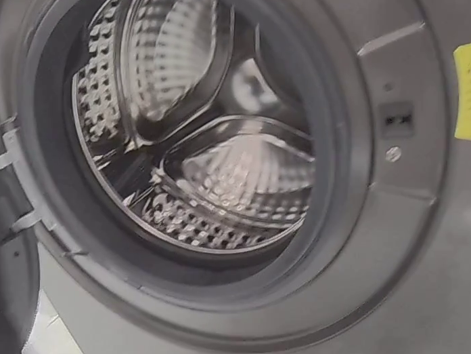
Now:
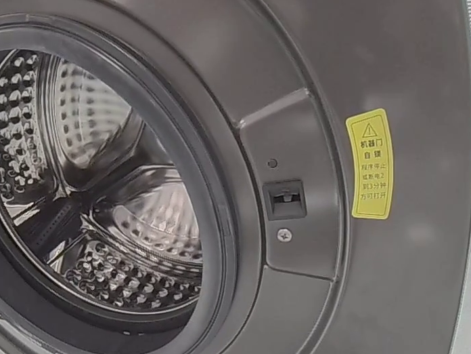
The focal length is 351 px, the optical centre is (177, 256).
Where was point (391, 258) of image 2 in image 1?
out of view
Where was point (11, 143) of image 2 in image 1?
[89, 93]
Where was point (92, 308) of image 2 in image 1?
[175, 248]
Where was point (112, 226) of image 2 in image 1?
[182, 180]
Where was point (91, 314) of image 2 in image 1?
[174, 253]
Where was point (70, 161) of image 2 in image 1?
[142, 115]
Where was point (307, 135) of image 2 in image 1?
[420, 62]
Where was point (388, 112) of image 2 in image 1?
out of view
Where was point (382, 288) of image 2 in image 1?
out of view
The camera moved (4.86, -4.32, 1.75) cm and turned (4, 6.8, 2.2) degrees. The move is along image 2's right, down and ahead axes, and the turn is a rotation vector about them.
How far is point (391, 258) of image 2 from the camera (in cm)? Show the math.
Match in image 1: out of view, so can't triangulate
Estimated depth ≈ 17.6 cm
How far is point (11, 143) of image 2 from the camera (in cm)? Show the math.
Match in image 1: (89, 93)
Lens distortion: too large to triangulate
Estimated depth ≈ 52.5 cm
